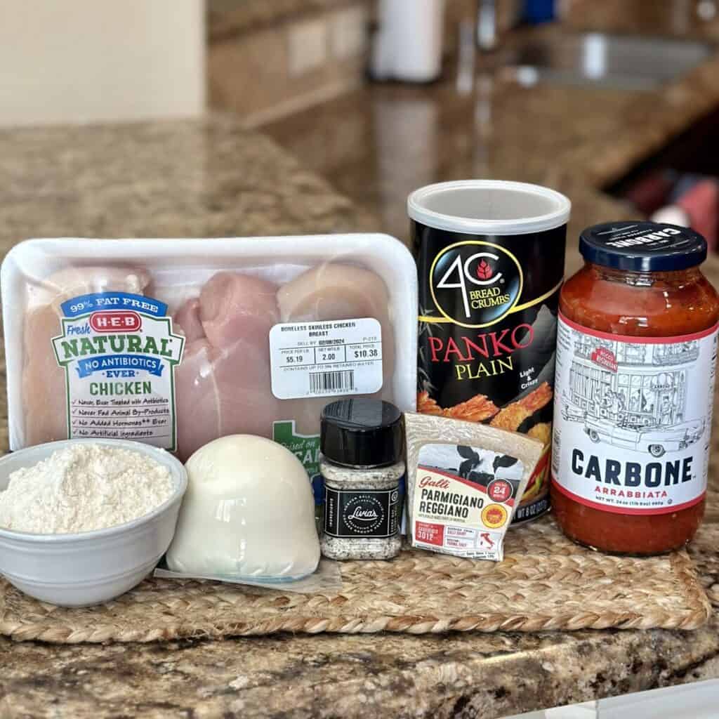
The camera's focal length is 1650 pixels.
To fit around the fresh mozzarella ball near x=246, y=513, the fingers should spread 2.9 inches.
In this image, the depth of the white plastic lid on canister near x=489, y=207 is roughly 36.0 inches.
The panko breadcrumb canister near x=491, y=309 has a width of 2.9 inches.
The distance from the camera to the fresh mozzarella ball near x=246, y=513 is 32.7 inches.
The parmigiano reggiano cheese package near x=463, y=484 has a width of 2.7 inches.
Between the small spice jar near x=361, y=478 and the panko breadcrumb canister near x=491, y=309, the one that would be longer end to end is the panko breadcrumb canister.
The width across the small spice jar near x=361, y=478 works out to 1.6 inches.
